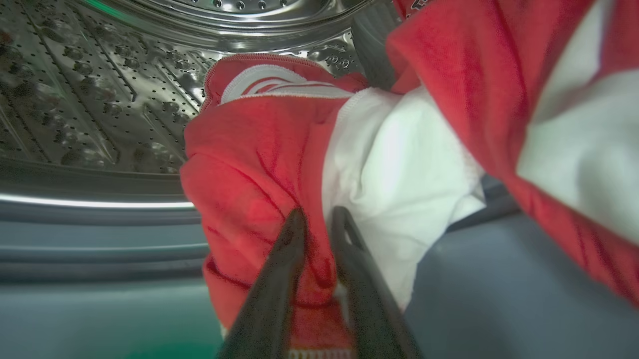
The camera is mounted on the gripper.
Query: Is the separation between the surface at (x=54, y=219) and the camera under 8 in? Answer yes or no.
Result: yes
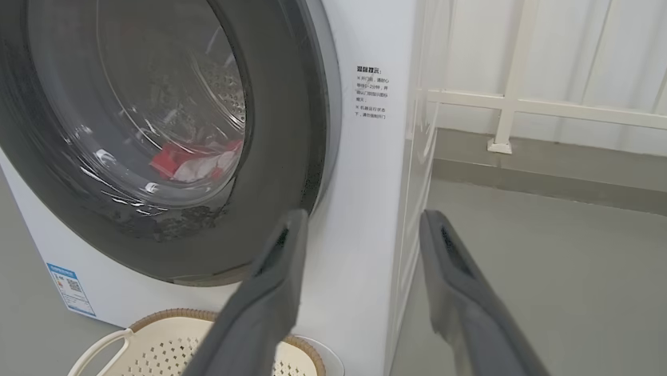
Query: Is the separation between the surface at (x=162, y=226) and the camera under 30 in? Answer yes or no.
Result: yes
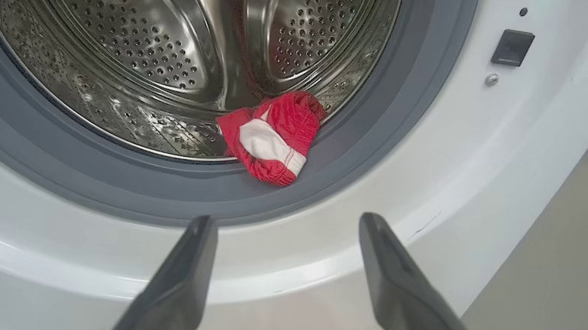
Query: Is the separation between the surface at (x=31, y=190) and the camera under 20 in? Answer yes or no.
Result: yes
